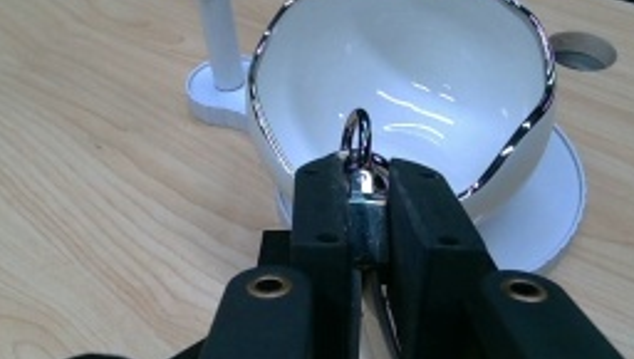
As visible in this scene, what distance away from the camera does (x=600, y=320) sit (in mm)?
244

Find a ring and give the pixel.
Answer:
(360,137)

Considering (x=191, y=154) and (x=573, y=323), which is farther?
(x=191, y=154)

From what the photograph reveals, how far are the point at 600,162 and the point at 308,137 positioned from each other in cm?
17.1

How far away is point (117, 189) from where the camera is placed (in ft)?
1.048

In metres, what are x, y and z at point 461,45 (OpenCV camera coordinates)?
(0.075, -0.069, 0.276)

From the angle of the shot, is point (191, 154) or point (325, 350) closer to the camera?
point (325, 350)

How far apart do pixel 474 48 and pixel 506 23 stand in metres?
0.028

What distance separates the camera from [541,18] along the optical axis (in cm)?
41.4

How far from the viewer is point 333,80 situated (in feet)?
0.974

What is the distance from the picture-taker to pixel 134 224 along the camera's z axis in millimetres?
301

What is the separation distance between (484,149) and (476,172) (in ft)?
0.048

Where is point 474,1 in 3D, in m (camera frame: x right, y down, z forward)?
(0.074, -0.083, 0.251)

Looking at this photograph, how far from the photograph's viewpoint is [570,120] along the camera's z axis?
1.099ft

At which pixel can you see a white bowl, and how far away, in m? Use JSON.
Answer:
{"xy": [409, 75], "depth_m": 0.299}

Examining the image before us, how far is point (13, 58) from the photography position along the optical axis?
1.392 ft

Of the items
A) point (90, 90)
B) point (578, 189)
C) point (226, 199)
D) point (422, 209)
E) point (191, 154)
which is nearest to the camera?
point (422, 209)

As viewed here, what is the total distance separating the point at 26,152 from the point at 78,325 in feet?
0.473

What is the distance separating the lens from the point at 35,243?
296 mm
